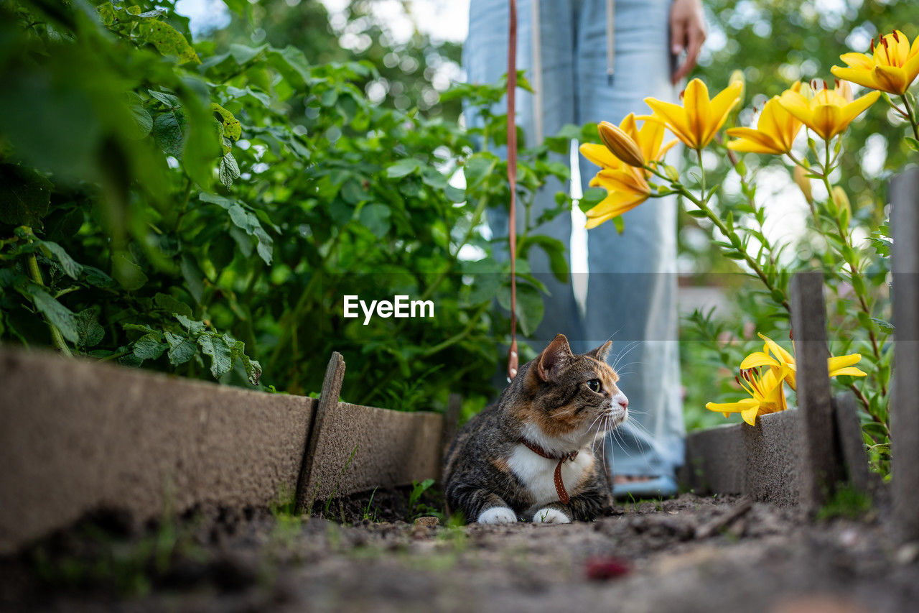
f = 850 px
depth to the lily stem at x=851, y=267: 113.5cm.
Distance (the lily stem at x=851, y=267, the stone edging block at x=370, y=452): 75.5cm.
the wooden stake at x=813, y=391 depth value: 94.2cm.
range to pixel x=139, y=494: 84.5cm.
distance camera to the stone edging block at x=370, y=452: 134.5cm.
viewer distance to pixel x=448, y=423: 170.3cm.
